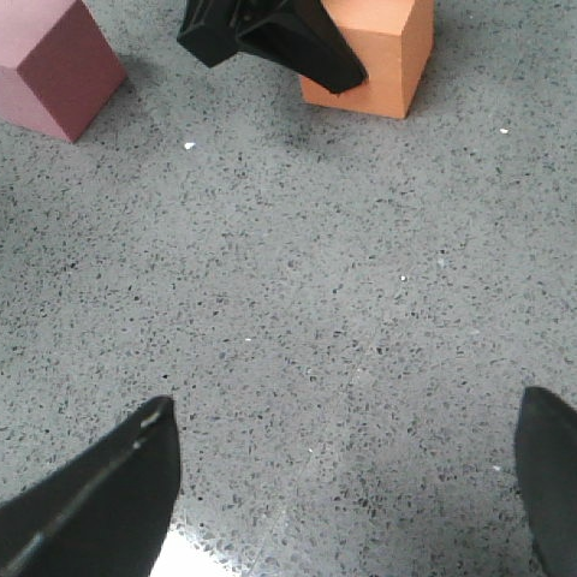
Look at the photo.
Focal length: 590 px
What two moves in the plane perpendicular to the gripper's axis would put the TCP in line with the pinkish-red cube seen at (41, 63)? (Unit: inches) Move the gripper 6.7 in left and 2.5 in up.
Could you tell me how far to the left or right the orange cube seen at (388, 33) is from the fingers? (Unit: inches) I'd say 0.6 in right.
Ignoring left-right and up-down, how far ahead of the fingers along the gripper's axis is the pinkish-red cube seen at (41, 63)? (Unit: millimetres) That'd be 245 mm.
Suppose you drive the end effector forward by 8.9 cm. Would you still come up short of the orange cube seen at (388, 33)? yes
